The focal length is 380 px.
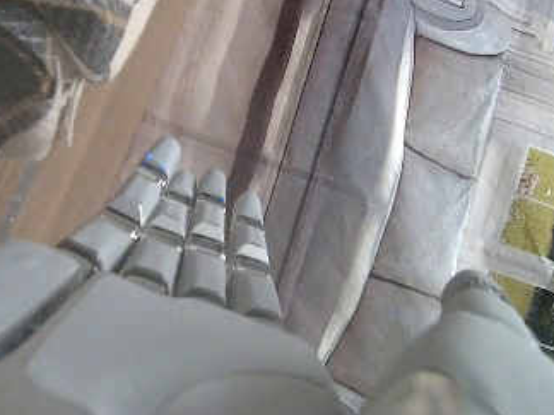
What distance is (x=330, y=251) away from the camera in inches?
22.35

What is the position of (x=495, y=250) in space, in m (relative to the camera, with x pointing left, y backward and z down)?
(-0.336, -0.645, 0.062)

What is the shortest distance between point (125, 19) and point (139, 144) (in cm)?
38.8

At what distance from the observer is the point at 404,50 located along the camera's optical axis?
23.67 inches

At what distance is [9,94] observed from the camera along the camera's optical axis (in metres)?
0.117

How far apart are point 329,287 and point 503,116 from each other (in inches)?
15.10

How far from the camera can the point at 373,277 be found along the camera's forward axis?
1.873ft

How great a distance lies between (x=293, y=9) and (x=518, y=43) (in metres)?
0.379

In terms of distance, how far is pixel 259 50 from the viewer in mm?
572

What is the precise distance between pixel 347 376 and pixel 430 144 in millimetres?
349

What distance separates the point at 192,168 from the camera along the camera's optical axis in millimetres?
546

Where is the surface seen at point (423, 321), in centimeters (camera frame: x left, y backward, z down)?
(-20.6, -57.9, 15.3)

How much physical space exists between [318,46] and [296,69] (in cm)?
4.4

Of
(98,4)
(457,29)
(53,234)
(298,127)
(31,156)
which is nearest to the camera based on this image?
(98,4)

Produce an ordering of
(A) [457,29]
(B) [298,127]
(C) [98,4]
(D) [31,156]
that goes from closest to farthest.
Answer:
(C) [98,4] < (D) [31,156] < (B) [298,127] < (A) [457,29]

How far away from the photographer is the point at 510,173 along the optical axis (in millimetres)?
648

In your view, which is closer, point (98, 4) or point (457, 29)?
point (98, 4)

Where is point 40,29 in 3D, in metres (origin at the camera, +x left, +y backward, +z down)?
(0.098, -0.146, -0.068)

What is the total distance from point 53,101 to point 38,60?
2.2 cm

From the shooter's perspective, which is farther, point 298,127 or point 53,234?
point 298,127

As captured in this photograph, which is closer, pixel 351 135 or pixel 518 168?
pixel 351 135

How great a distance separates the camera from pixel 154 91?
21.27 inches

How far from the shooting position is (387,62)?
585mm
